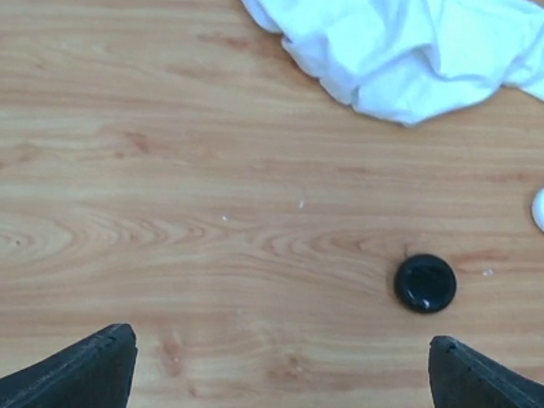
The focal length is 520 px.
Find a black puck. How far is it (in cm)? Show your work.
Pixel: (426, 282)
Edge pixels: (403, 262), (447, 306)
Span in pixels = √((447 - 403)² + (306 - 262)²) = 62 px
True span ≈ 4.8 cm
Depth = focal length × true span / span in pixels = 520 × 4.8 / 62 = 40.3 cm
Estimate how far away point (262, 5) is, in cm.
43.8
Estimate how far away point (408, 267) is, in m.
0.403
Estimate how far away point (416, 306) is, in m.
0.397
